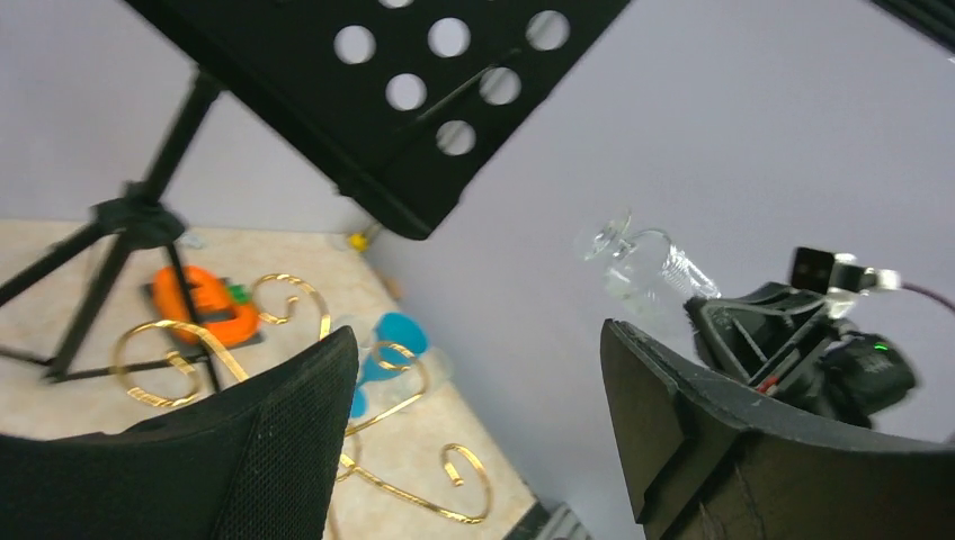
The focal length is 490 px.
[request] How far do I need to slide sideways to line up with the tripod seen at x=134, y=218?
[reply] Should be 28.9 cm to the left.
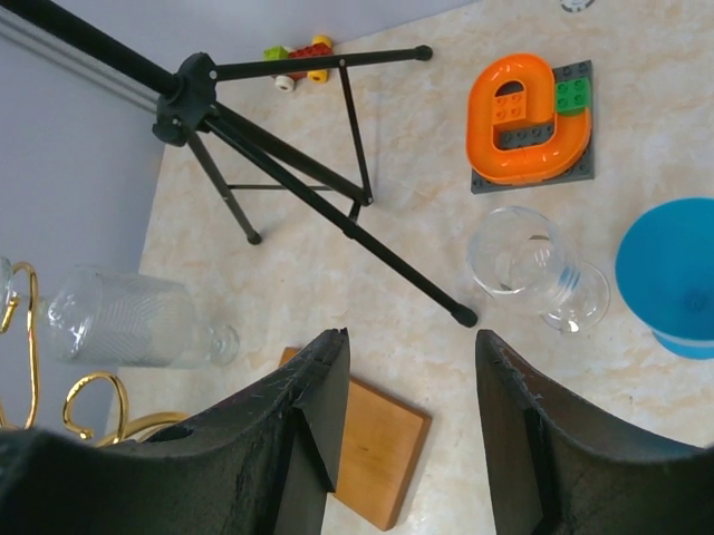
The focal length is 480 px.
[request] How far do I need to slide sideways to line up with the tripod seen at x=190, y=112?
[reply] Should be 17.1 cm to the left.
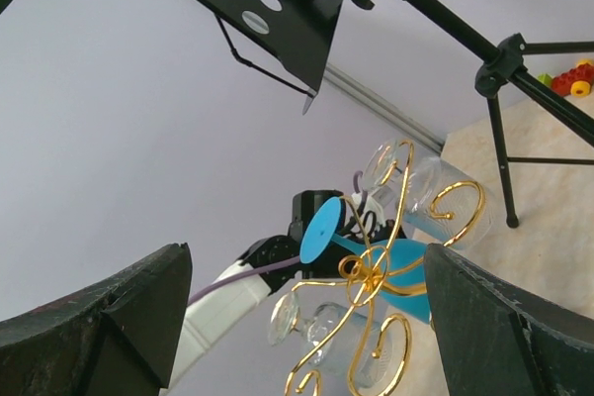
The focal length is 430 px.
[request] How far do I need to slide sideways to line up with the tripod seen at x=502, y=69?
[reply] Should be 19.9 cm to the right.
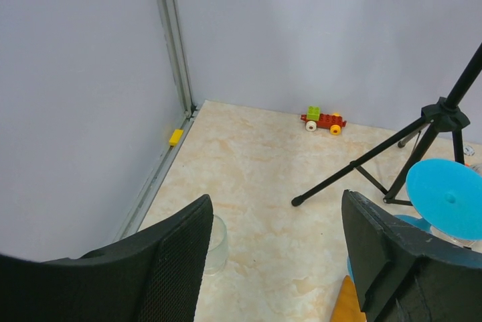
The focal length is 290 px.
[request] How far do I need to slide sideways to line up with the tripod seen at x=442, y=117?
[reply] Should be 23.4 cm to the right.
